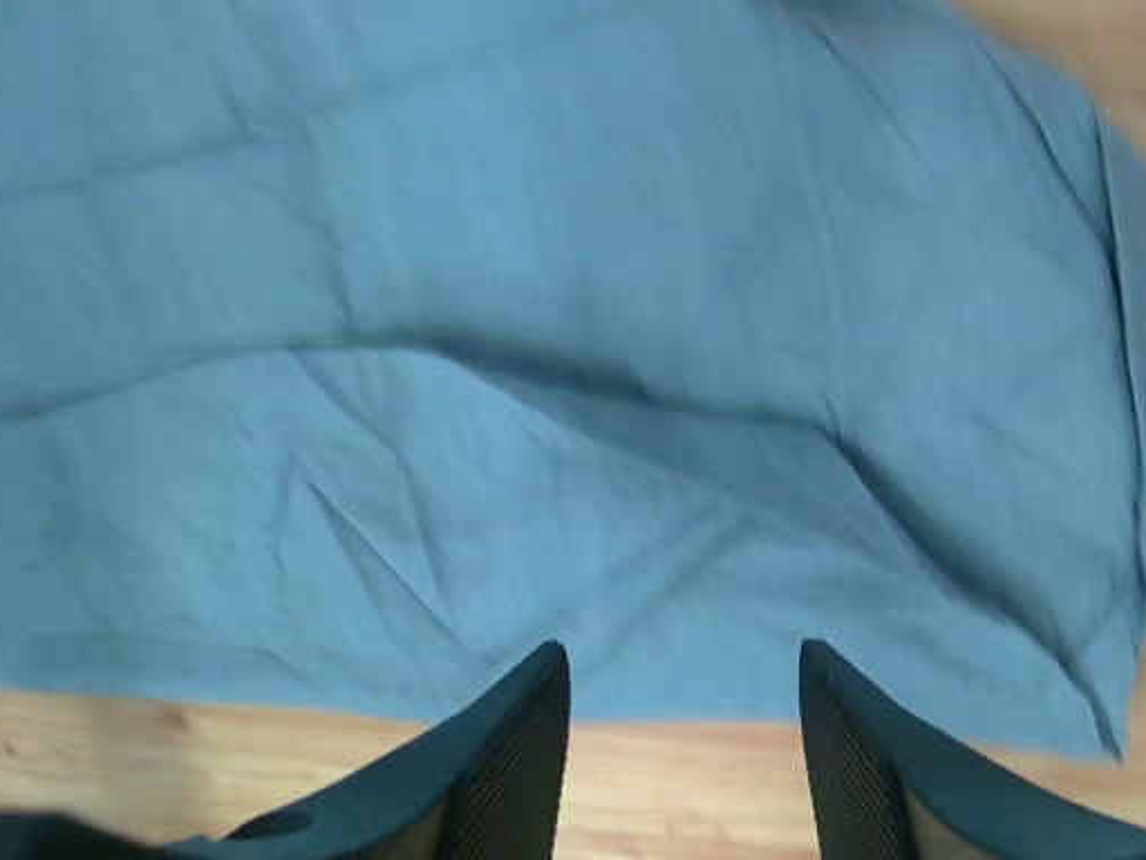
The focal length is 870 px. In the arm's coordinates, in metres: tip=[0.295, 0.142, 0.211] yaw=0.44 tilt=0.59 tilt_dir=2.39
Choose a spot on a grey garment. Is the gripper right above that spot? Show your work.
Grey garment: at (435, 334)
Spot straight below the gripper: (808, 435)
Gap right in the image ≈ -0.147 m
Gap up in the image ≈ 0.033 m
Image right, in the arm's axes = (cos(yaw), sin(yaw)) = (cos(0.44), sin(0.44)) = (0.905, 0.426)
Image up, in the arm's axes = (-sin(yaw), cos(yaw)) = (-0.426, 0.905)
Move = gap right * image right + gap up * image up = -0.147 * (0.905, 0.426) + 0.033 * (-0.426, 0.905) = (-0.147, -0.033) m
Target = tip + move = (0.295, 0.142) + (-0.147, -0.033) = (0.148, 0.109) m
Distance to move = sqrt((-0.147)^2 + (-0.033)^2) = 0.151 m
Lined up (within 0.02 m)? 0.151 >= 0.02, so no
